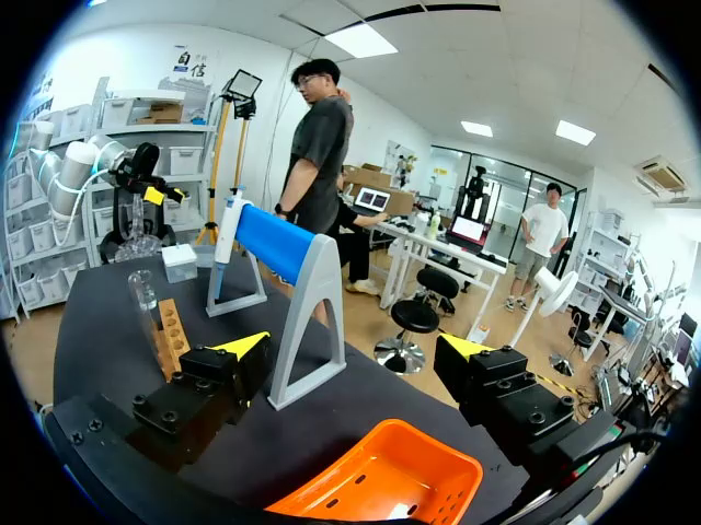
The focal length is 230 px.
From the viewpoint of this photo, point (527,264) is 2.24m away.
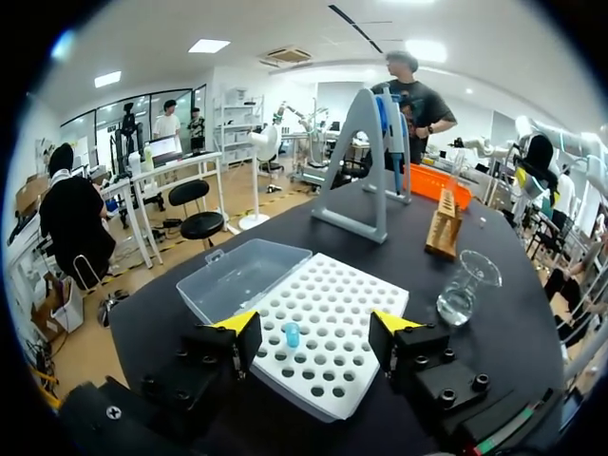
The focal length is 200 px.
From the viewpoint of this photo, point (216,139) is 3.88m away.
